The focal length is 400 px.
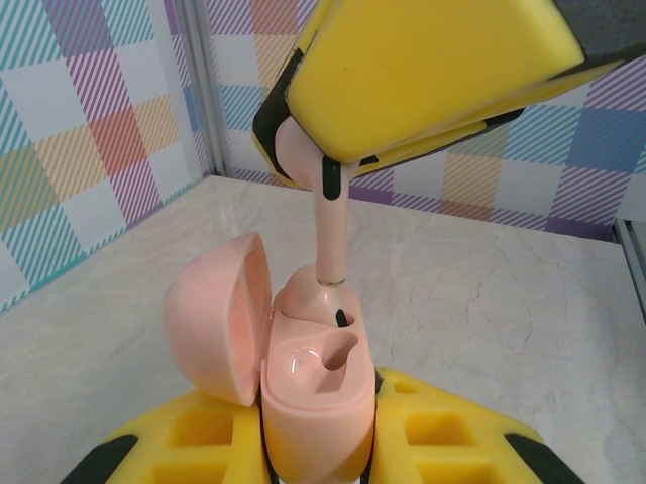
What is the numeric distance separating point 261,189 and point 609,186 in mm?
564

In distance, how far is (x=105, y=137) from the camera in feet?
2.010

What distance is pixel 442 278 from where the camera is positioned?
1.667 feet

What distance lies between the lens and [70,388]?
15.40 inches

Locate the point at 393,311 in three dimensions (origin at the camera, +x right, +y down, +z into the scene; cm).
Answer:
(8.8, 7.9, 46.2)

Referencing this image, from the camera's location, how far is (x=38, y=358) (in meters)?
0.426

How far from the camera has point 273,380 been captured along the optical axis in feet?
0.215

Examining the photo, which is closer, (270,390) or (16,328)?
(270,390)

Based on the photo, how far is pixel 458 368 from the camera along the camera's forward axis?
1.283ft

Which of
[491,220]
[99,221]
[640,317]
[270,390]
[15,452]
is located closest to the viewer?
[270,390]

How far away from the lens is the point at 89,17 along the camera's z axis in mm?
558

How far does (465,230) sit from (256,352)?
22.71 inches

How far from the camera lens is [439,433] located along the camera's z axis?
67mm

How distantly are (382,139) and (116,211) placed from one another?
686 mm

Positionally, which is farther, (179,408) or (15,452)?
(15,452)

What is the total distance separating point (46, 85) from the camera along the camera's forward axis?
0.521 meters

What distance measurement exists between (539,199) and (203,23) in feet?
2.164

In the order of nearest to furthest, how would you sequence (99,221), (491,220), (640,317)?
(640,317), (99,221), (491,220)

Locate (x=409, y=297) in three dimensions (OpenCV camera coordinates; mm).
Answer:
(111, 66, 480)

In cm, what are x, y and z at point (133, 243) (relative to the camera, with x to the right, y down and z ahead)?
(-28.3, 0.0, 60.8)

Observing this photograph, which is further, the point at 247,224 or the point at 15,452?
the point at 247,224

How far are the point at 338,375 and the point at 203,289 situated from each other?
0.029 metres

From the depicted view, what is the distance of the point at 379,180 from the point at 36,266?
56.5 cm
